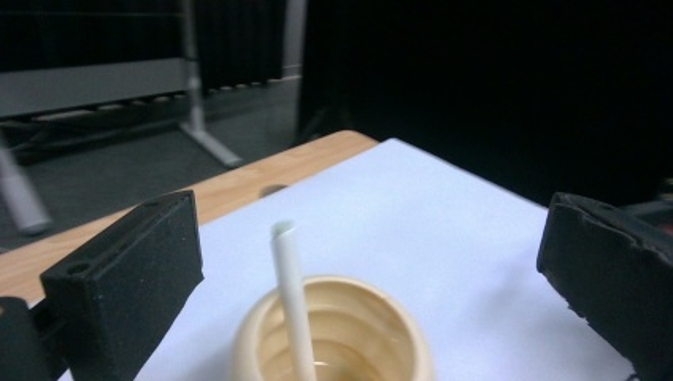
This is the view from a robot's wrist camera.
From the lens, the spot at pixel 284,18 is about 93.0 inches away.
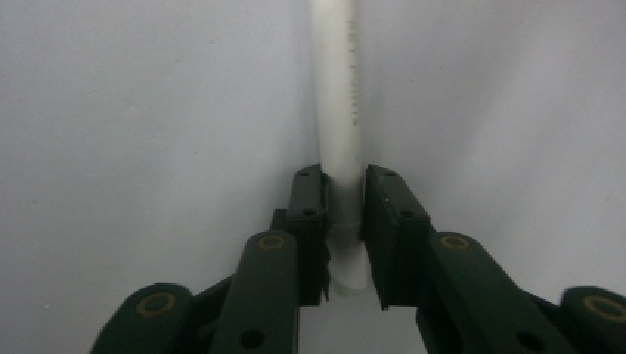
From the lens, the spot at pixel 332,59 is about 3.0 inches away.
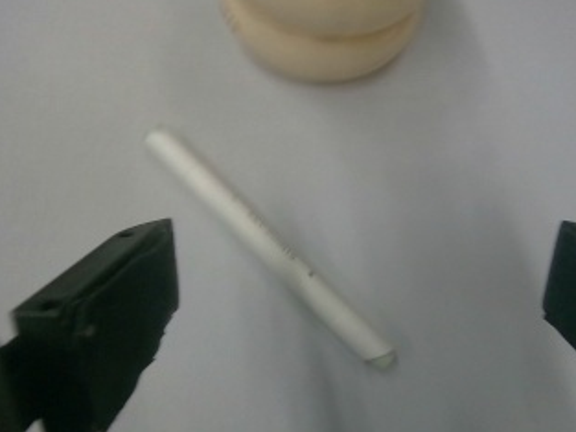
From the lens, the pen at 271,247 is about 7.1 inches away.
